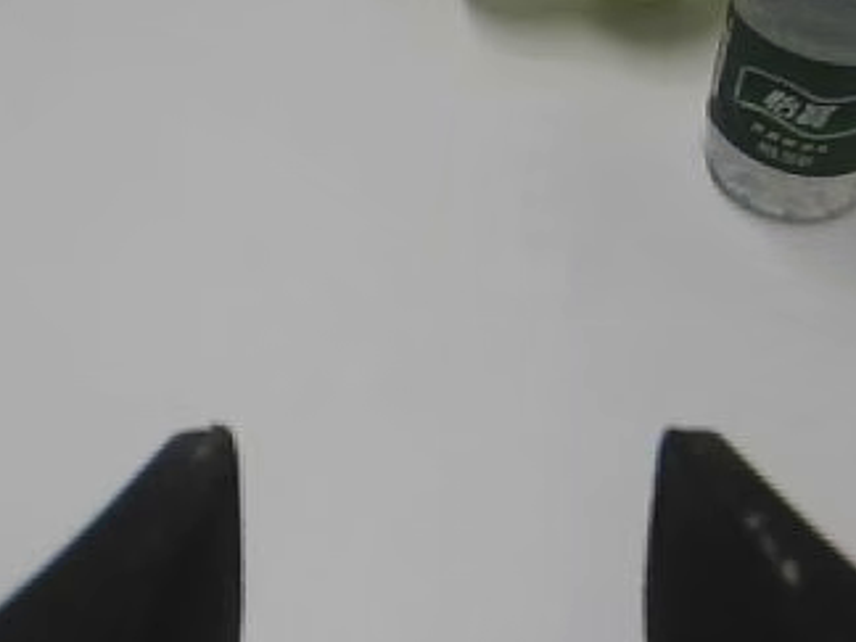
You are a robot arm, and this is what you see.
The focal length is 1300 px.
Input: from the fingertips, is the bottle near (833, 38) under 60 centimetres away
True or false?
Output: True
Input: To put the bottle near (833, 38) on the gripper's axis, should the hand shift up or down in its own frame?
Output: Down
